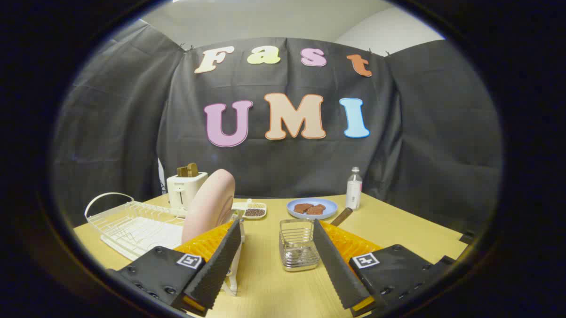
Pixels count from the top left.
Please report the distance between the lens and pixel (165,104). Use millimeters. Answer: 797
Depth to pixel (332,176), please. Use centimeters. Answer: 95.1
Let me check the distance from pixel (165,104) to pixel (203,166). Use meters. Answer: 0.618
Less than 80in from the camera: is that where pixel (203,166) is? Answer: Yes.
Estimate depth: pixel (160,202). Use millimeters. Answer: 569
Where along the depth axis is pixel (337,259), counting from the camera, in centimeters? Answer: 7.0
